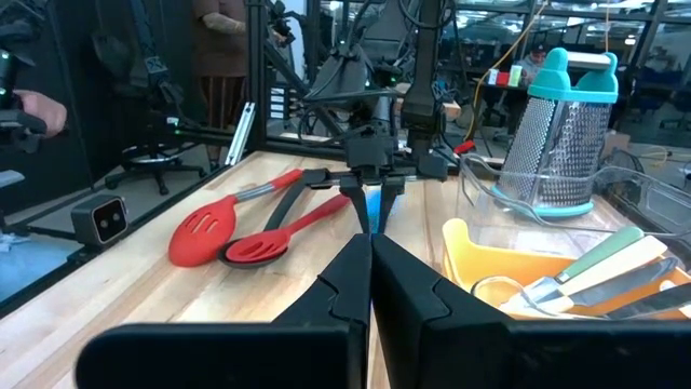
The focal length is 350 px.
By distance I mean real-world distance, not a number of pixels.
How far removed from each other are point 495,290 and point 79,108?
2891mm

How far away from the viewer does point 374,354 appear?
28.6cm

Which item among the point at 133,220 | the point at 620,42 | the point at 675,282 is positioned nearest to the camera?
the point at 675,282

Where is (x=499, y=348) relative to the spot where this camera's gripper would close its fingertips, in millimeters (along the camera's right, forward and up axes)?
(7, -70, 1)

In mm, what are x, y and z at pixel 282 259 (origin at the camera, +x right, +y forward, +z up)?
(-73, 420, -78)

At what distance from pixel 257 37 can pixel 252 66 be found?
0.06 m

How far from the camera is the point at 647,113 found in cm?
369.7

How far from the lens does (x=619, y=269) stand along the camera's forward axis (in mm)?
326

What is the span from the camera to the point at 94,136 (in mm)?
2546

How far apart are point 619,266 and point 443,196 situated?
331mm

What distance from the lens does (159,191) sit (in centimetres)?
274.5

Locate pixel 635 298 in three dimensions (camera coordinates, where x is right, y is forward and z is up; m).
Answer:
(0.269, 0.320, -0.096)

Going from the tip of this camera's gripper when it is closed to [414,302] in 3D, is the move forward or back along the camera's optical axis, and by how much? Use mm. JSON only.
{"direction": "back", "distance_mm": 42}

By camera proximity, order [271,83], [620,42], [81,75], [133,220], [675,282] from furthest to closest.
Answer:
[620,42] → [81,75] → [271,83] → [133,220] → [675,282]

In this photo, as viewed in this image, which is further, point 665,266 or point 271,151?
point 271,151

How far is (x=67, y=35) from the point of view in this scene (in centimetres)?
219.5

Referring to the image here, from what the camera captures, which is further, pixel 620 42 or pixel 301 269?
pixel 620 42

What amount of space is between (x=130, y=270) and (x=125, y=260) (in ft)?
0.07

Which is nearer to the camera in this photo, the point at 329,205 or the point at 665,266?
the point at 665,266

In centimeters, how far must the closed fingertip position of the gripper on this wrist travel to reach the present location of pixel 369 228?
34.1

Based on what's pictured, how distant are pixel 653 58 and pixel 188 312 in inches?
190.33

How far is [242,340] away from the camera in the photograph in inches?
1.33

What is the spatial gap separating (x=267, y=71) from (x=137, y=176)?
107.20 inches

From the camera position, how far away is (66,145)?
7.740 ft

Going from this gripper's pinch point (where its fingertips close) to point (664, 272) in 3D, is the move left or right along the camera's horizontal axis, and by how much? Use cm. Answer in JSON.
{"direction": "right", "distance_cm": 28.7}

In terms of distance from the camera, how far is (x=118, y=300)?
13.26 inches

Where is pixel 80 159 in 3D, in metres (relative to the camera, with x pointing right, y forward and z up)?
(-1.884, 2.486, 0.254)
